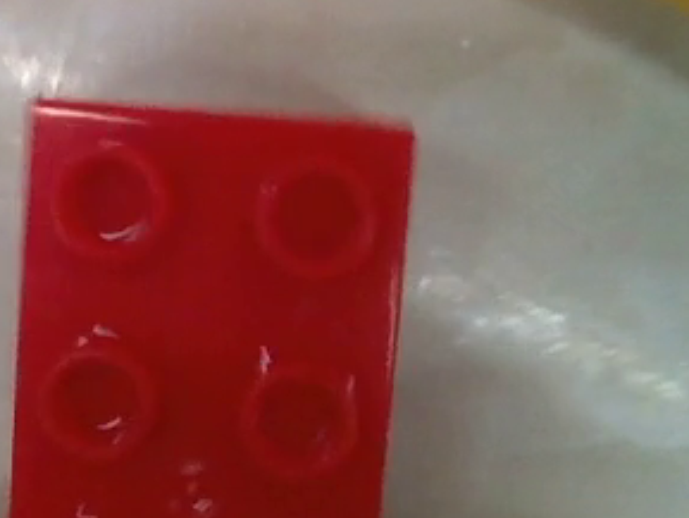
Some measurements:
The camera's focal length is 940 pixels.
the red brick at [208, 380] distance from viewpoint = 78 mm
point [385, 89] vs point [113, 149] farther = point [385, 89]
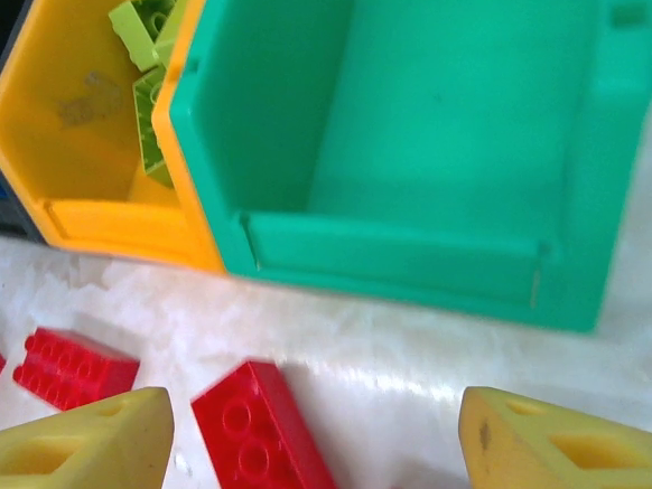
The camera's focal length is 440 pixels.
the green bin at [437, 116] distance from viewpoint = 181 mm
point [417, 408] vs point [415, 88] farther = point [415, 88]
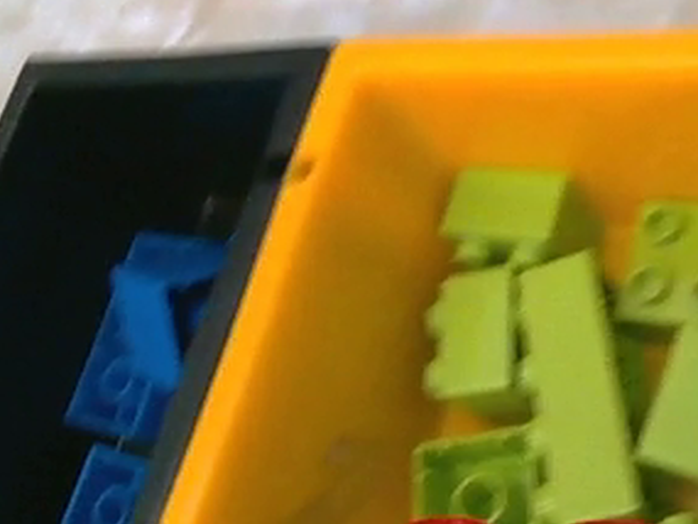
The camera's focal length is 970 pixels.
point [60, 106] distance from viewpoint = 304 mm
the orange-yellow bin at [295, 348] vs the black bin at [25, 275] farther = the black bin
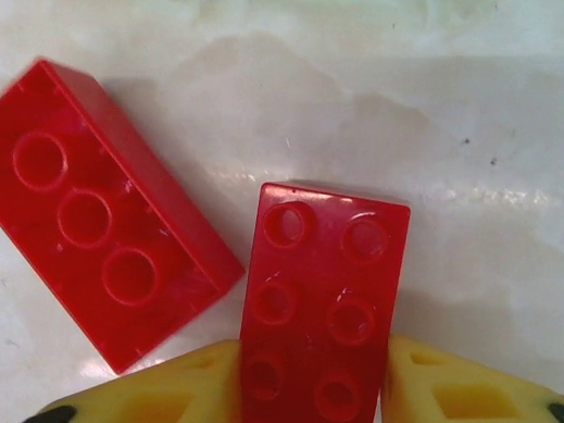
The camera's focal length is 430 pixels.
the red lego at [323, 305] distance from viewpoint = 88 mm
